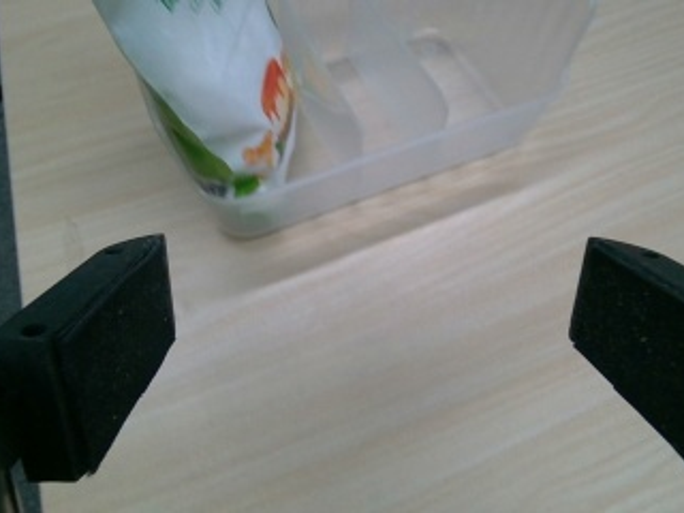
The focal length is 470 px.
pixel [392, 219] depth from viewpoint (cm)	28.3
pixel [672, 172] z distance from camera (cm)	30.6
est. distance pixel [118, 142] to pixel [496, 195] (cm)	24.9
pixel [586, 300] distance from lens (cm)	9.5
lens-to-pixel [496, 195] distance (cm)	29.3
